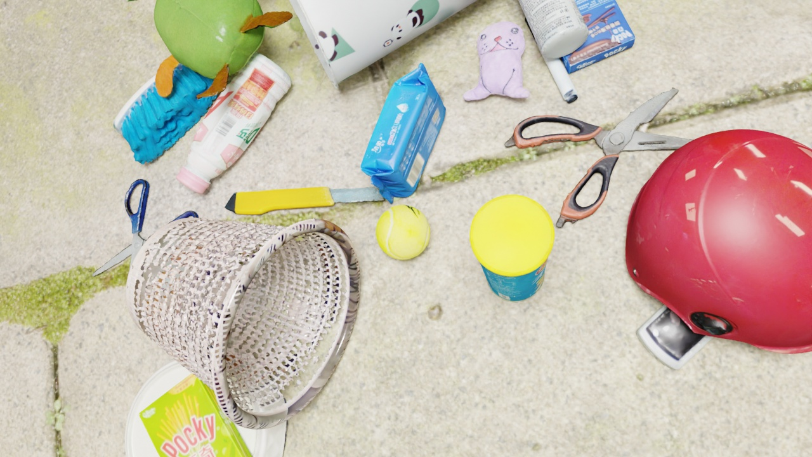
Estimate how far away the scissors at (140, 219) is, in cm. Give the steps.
Edge pixels: (92, 276), (195, 211)
True span across the view ≈ 16.5 cm
Span in pixels = √((195 − 92)² + (276 − 211)²) = 122 px
Focal length ≈ 580 px
Depth = focal length × true span / span in pixels = 580 × 16.5 / 122 = 78.4 cm
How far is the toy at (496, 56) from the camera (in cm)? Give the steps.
Edge pixels: (502, 21), (502, 96)
True span across the view ≈ 9.4 cm
Span in pixels = 96 − 21 = 75 px
Depth = focal length × true span / span in pixels = 580 × 9.4 / 75 = 72.7 cm
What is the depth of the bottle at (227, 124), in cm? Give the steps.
Edge pixels: (274, 63), (187, 187)
True span across the view ≈ 20.2 cm
Span in pixels = √((274 − 187)² + (187 − 63)²) = 151 px
Depth = focal length × true span / span in pixels = 580 × 20.2 / 151 = 77.6 cm
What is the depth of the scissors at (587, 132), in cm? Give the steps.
Edge pixels: (556, 225), (690, 140)
True span across the view ≈ 19.1 cm
Span in pixels = √((690 − 556)² + (225 − 140)²) = 159 px
Depth = focal length × true span / span in pixels = 580 × 19.1 / 159 = 69.7 cm
